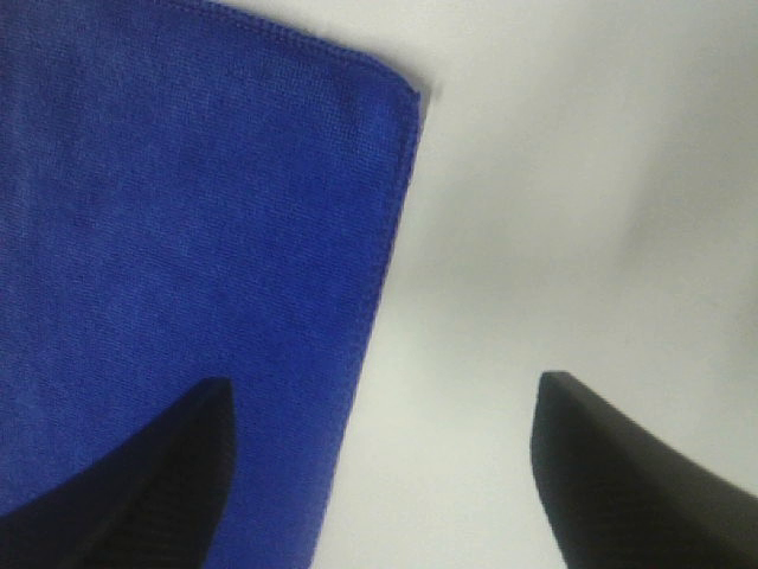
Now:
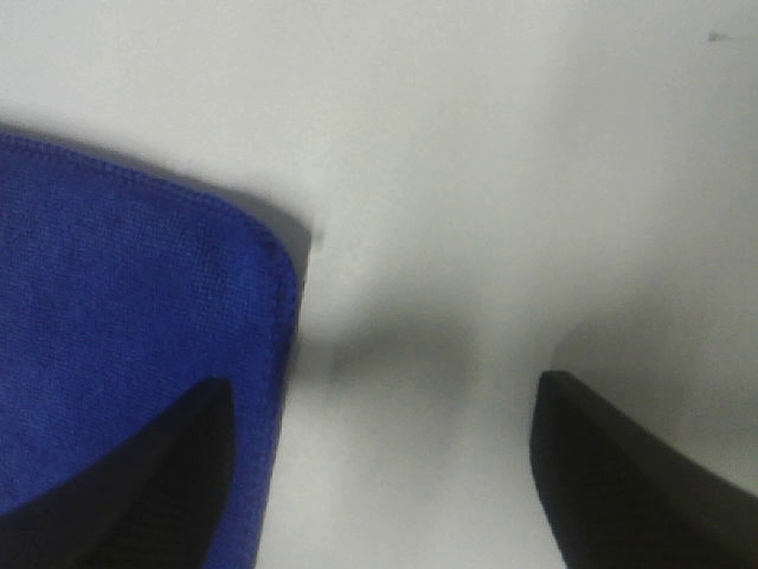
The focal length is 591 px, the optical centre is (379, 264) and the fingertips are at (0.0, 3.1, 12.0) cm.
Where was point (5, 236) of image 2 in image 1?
[158, 84]
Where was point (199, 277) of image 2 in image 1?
[337, 122]
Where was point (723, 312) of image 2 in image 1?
out of view
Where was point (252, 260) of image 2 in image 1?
[382, 108]
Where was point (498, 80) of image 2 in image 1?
out of view
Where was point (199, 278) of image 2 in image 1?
[337, 122]
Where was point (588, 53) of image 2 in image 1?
out of view
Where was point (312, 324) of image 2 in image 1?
[425, 165]
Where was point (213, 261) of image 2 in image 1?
[349, 109]
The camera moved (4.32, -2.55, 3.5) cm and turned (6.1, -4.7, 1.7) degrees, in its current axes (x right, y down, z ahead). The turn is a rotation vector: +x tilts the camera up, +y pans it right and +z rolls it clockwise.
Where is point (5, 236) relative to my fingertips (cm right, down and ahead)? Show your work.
Same point in image 1: (158, 84)
Lens distortion: small
Without the rotation = (158, 84) rotated by (-6.1, 4.7, -1.7) degrees = (212, 160)
Parallax in x = 212 - 5 = 207 px
Pixels from centre = 212 - 379 = -167 px
Depth = (focal length × move right - pixels from centre × move ahead) / parallax = (591 × 4.32 - (-167) × 3.5) / 207 = (2553.12 - (-584.5)) / 207 = 3137.62 / 207 = 15.2 cm
Right of the camera ≈ -9.5 cm
Down from the camera ≈ -0.7 cm
Offset = (right, down, depth) - fingertips = (-9.5, -0.7, 15.2) - (0.0, 3.1, 12.0) = (-9.5, -3.8, 3.2) cm
Is that point where the fingertips would close? no
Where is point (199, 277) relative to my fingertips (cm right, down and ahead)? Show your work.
Same point in image 1: (337, 122)
Lens distortion: small
Without the rotation = (337, 122) rotated by (-6.1, 4.7, -1.7) degrees = (383, 188)
Parallax in x = 383 - 199 = 184 px
Pixels from centre = 383 - 379 = 4 px
Depth = (focal length × move right - pixels from centre × move ahead) / parallax = (591 × 4.32 - 4 × 3.5) / 184 = (2553.12 - 14) / 184 = 2539.12 / 184 = 13.8 cm
Right of the camera = (x - centre x) × depth / focal length = (199 - 379) × 13.8 / 591 = -4.2 cm
Down from the camera = (y - centre y) × depth / focal length = (277 - 264) × 13.8 / 591 = 0.3 cm
Offset = (right, down, depth) - fingertips = (-4.2, 0.3, 13.8) - (0.0, 3.1, 12.0) = (-4.2, -2.8, 1.8) cm
Is that point where the fingertips would close? no
